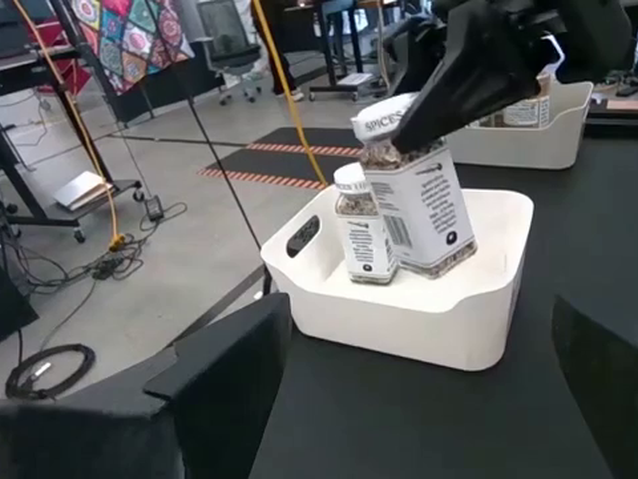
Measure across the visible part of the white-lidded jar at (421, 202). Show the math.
Real size: about 10.6 cm
Edge pixels: (384, 101), (447, 271)
Size in the image = sqrt((447 - 384)^2 + (271 - 101)^2) = 181 px
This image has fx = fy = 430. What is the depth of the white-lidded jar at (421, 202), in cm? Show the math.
Depth = focal length * real size / size in the image = 430 * 10.6 / 181 = 25.2 cm
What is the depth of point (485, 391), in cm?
29.7
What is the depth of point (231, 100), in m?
5.04
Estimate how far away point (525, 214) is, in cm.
33.5
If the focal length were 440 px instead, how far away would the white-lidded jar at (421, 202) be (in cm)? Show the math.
Depth = focal length * real size / size in the image = 440 * 10.6 / 181 = 25.8 cm
